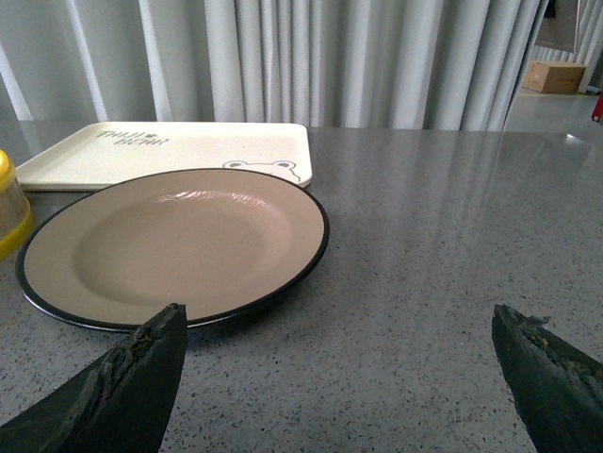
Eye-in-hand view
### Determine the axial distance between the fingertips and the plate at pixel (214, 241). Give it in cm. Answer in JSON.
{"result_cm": 20.5}

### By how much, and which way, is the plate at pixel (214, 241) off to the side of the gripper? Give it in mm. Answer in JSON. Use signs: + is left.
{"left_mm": 86}

